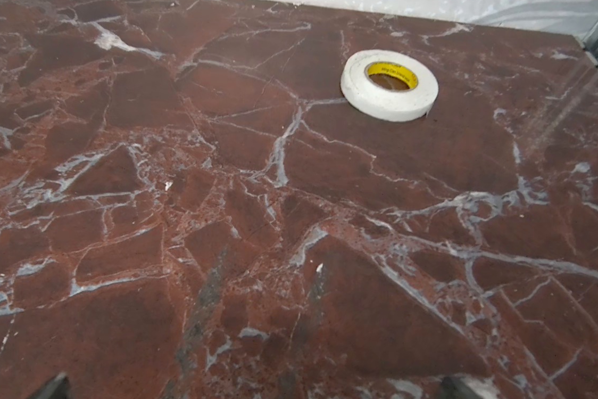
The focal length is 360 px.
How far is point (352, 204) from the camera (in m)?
0.222
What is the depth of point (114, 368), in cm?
16.2
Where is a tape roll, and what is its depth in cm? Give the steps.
Position in the image: (391, 87)
Edges: (343, 68), (433, 102)
Size in the image = sqrt((433 - 343)^2 + (102 - 68)^2) = 96 px
Physical size ≈ 7.1 cm
Depth = focal length * physical size / size in the image = 360 * 7.1 / 96 = 26.6 cm
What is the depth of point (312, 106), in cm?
27.5
